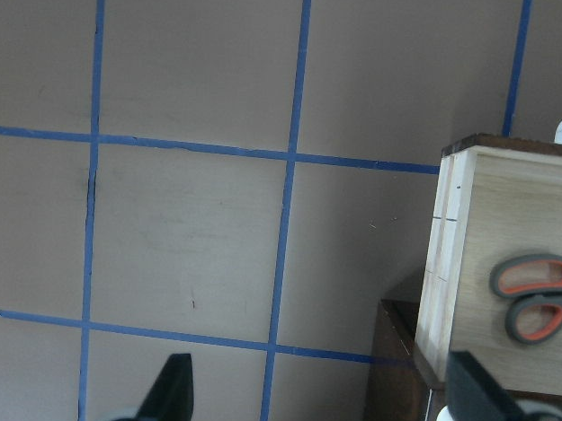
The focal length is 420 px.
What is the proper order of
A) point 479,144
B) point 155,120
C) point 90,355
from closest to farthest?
point 479,144 → point 155,120 → point 90,355

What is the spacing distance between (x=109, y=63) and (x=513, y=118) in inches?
18.73

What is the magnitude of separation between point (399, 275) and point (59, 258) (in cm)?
42.5

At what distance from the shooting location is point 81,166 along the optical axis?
516mm

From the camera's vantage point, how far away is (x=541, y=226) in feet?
1.200

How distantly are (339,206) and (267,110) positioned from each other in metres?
0.141

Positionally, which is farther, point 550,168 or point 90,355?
point 90,355

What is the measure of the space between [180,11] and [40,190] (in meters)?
0.281

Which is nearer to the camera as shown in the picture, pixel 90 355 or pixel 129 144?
pixel 129 144

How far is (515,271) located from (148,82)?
0.440 meters

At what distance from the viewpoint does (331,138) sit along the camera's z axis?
0.486 meters

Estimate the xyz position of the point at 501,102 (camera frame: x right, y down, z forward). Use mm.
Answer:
(249, -122, 466)

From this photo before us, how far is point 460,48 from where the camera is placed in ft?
1.520

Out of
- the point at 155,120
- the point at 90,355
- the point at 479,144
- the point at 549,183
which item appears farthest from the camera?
the point at 90,355

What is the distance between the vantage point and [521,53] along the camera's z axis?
459 millimetres

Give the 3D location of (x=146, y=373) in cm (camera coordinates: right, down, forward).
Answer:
(-17.4, 21.2, 53.9)

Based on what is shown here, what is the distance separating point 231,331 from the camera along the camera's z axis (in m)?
0.523

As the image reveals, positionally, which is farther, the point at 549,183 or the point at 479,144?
the point at 549,183

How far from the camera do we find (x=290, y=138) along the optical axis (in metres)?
0.490

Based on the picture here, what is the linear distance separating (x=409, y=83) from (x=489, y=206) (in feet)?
0.589

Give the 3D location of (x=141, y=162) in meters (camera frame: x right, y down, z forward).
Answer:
(-0.170, -0.058, 0.509)

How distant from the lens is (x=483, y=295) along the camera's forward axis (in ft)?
1.212

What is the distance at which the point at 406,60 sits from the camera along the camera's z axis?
0.470m
